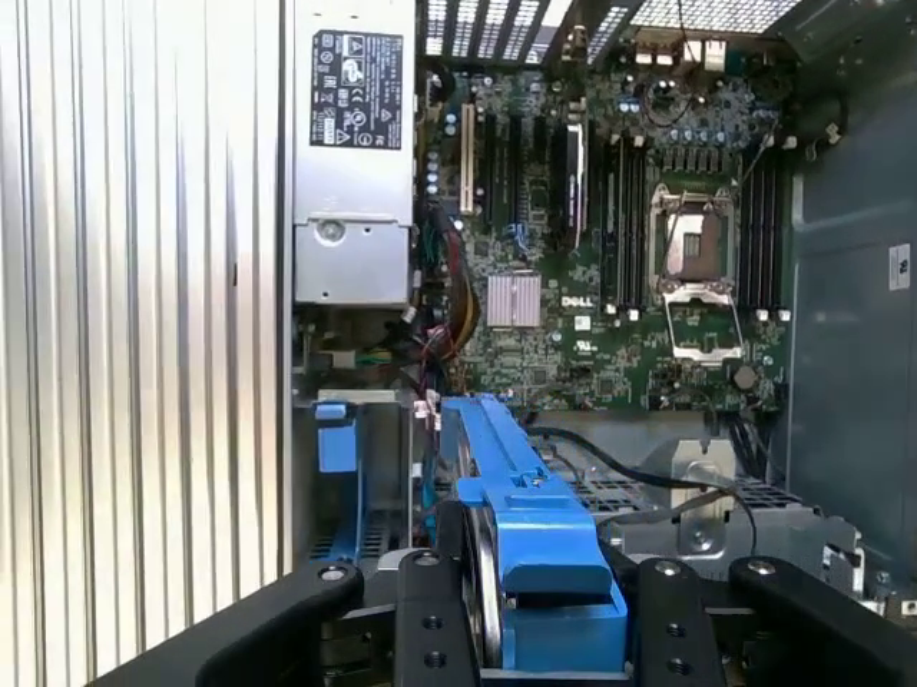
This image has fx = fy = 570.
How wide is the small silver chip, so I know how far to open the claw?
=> 0.044 m
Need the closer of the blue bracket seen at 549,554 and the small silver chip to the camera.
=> the blue bracket
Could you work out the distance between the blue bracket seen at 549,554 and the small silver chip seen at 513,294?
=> 0.382 m
